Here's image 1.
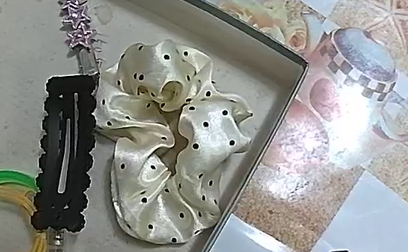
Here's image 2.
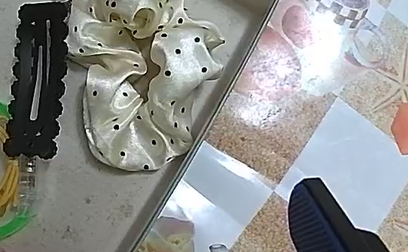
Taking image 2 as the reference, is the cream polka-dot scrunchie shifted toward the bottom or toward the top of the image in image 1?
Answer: toward the bottom
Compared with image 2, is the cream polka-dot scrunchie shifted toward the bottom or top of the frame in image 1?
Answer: bottom
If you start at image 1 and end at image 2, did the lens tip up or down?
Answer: down
